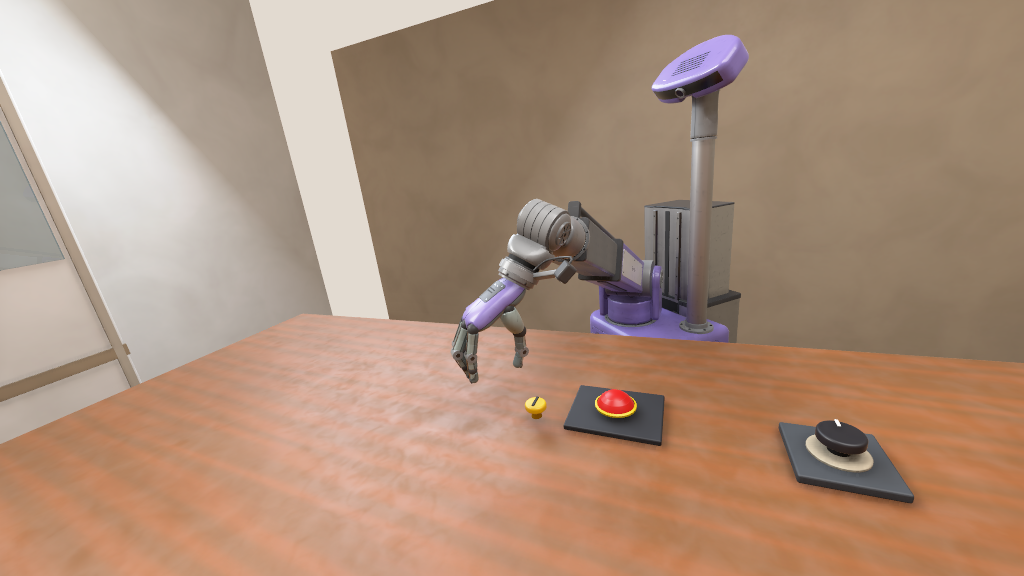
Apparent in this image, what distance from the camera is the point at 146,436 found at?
736mm

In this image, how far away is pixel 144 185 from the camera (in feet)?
6.237

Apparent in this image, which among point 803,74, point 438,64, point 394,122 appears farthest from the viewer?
point 394,122

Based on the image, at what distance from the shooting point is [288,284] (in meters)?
2.615

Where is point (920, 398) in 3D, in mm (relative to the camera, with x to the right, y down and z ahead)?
(648, 175, 604)

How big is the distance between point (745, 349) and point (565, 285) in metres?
2.063

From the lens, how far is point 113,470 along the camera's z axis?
0.649m

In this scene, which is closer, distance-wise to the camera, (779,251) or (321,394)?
(321,394)

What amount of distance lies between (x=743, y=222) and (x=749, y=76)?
791 millimetres

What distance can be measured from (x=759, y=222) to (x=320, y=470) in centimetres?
251.4

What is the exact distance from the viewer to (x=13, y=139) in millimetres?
1077

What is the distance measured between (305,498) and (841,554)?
653 mm

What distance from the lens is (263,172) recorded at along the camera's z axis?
244.2 centimetres

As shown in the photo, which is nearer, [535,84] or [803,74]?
[803,74]

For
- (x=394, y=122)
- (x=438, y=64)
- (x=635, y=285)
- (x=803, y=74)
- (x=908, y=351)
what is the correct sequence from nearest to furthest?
(x=635, y=285) < (x=803, y=74) < (x=908, y=351) < (x=438, y=64) < (x=394, y=122)

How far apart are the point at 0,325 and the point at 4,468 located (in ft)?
2.208

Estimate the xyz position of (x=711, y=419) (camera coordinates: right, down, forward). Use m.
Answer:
(0.319, 0.211, 0.609)

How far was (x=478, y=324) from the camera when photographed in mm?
542

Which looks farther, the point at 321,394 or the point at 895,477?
the point at 321,394

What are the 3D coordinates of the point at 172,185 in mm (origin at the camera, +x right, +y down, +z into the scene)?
(-1789, -540, 2006)

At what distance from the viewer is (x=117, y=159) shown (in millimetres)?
1808

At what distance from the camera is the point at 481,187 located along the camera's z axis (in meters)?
2.873

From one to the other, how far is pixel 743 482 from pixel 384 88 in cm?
327.7
